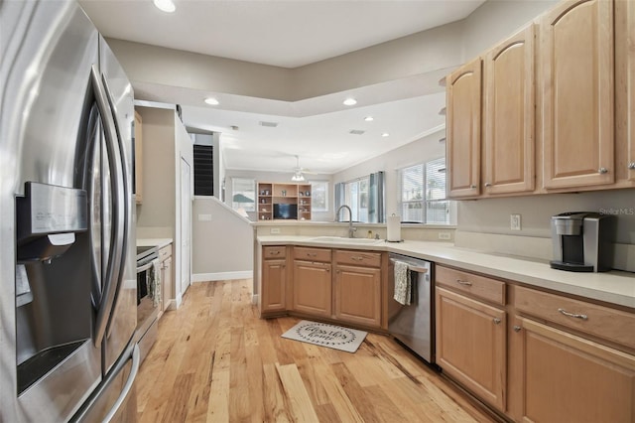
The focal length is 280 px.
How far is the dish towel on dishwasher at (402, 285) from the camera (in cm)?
236.7
